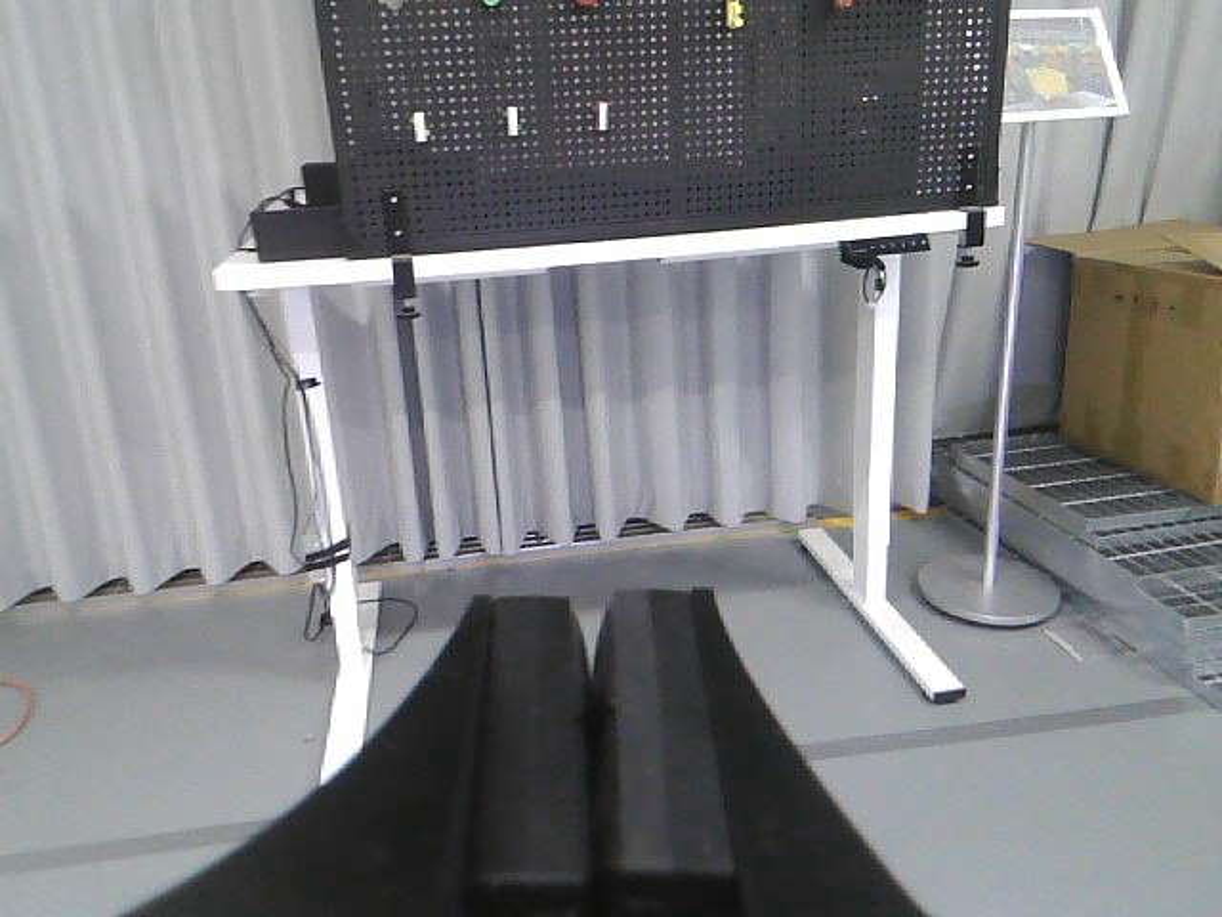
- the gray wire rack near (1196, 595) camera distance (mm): 1727
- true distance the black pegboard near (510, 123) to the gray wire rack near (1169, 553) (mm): 1488
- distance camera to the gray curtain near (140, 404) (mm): 2076
